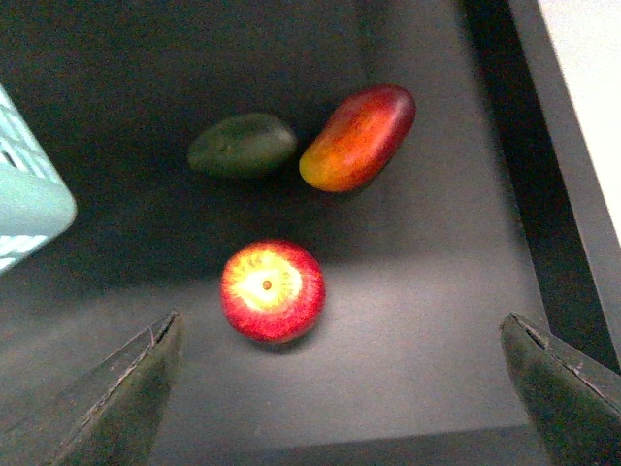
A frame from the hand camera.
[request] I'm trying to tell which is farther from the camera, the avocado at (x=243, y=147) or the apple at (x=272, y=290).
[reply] the avocado
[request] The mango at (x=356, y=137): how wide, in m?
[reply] approximately 0.064 meters
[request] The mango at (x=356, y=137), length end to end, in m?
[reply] approximately 0.116 meters
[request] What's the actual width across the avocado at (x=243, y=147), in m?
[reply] approximately 0.055 meters
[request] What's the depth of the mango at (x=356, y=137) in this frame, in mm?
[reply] approximately 328 millimeters
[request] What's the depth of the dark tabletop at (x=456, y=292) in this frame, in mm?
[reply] approximately 337 millimeters
